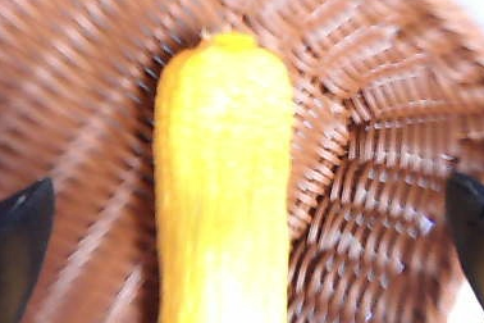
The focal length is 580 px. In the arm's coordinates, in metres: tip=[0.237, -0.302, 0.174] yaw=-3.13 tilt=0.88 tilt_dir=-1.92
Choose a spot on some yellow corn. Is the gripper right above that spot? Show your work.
Yellow corn: at (223, 205)
Spot straight below the gripper: (166, 248)
Offset right in the image ≈ 0.015 m
Offset up in the image ≈ 0.013 m
Image right, in the arm's axes = (cos(yaw), sin(yaw)) = (cos(-3.13), sin(-3.13)) = (-1.000, -0.012)
Image up, in the arm's axes = (-sin(yaw), cos(yaw)) = (0.012, -1.000)
Move = offset right * image right + offset up * image up = 0.015 * (-1.000, -0.012) + 0.013 * (0.012, -1.000) = (-0.015, -0.013) m
Goal = tip + move = (0.237, -0.302) + (-0.015, -0.013) = (0.222, -0.315) m
Distance to move = sqrt((-0.015)^2 + (-0.013)^2) = 0.01985 m
Lined up (within 0.02 m)? 0.01985 < 0.02, so yes
